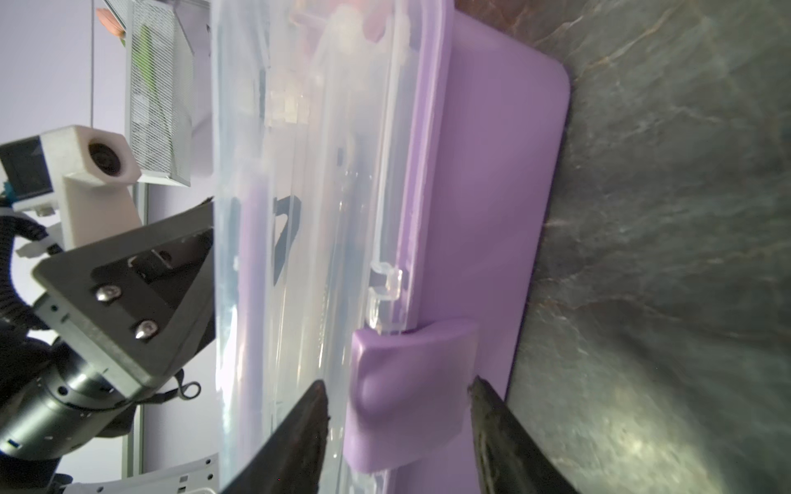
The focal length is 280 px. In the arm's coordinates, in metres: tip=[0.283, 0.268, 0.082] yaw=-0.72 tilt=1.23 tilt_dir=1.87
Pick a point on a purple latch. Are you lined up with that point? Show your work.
Purple latch: at (406, 355)
Where the gripper would land if lowered vertically: (401, 398)
Error right in the image ≈ 0.007 m
Error up in the image ≈ 0.016 m
Image right, in the arm's axes = (cos(yaw), sin(yaw)) = (cos(-0.72), sin(-0.72)) = (0.752, -0.659)
Image up, in the arm's axes = (-sin(yaw), cos(yaw)) = (0.659, 0.752)
Move = error right × image right + error up × image up = 0.007 × (0.752, -0.659) + 0.016 × (0.659, 0.752) = (0.016, 0.007) m
New position = tip + move = (0.283, 0.268) + (0.016, 0.007) = (0.299, 0.275) m
Length of the move = √(0.016² + 0.007²) = 0.017 m
Lined up (within 0.02 m)? 0.017 < 0.02, so yes
